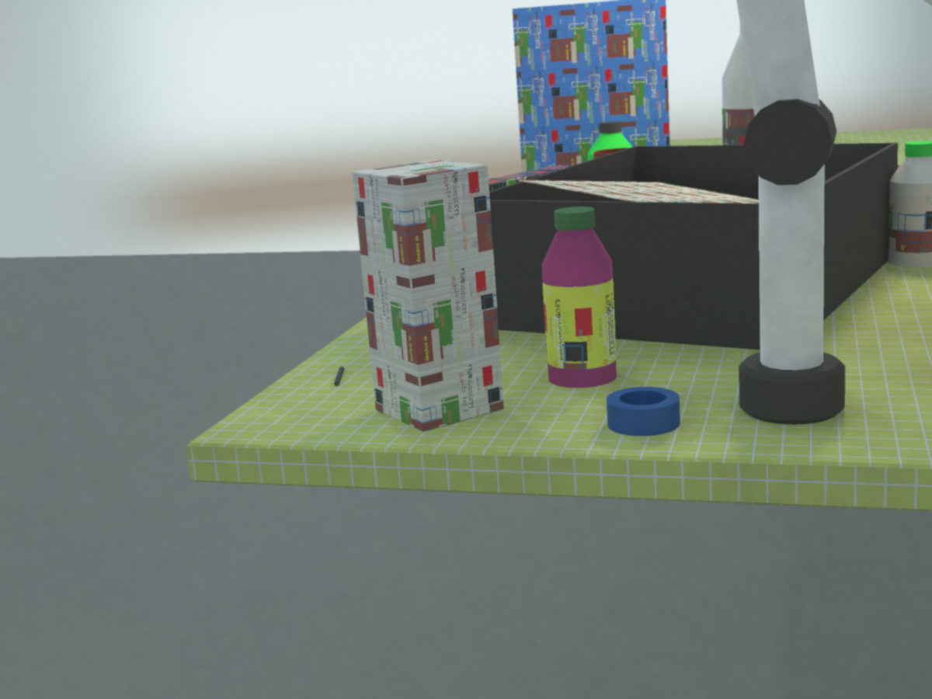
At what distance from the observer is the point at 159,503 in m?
2.953

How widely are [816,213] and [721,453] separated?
168mm

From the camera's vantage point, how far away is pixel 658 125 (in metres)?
1.669

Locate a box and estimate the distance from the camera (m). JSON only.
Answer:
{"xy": [429, 291], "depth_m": 0.815}

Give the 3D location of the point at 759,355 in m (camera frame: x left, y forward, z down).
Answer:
(-0.206, 0.834, 0.004)

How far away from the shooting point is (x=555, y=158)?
66.63 inches

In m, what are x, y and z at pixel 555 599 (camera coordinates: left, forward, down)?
(-0.175, 2.312, 0.488)

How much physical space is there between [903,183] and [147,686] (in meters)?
1.560

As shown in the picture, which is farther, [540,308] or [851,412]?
[540,308]

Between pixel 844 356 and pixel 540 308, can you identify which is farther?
pixel 540 308

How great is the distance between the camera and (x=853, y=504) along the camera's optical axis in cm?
72.8

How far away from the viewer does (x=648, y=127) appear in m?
1.671

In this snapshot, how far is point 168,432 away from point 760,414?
290.0 cm

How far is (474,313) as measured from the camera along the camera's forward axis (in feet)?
2.754

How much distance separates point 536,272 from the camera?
1.059 m

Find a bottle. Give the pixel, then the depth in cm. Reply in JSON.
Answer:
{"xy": [912, 208], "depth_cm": 120.3}

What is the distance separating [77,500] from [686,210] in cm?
240.6

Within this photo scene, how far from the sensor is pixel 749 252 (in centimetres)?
95.3

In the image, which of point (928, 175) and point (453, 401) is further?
point (928, 175)
